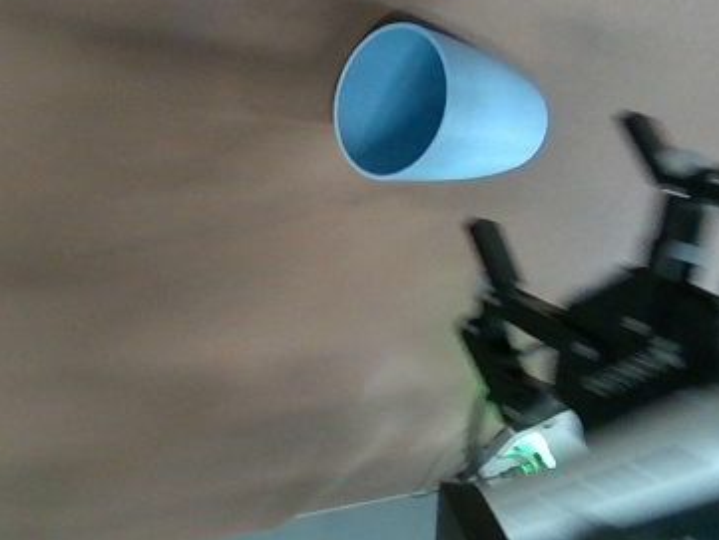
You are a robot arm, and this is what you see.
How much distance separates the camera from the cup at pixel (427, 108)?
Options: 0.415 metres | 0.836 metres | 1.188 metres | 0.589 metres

0.415 metres

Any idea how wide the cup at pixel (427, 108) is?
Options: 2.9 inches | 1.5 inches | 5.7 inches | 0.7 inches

2.9 inches

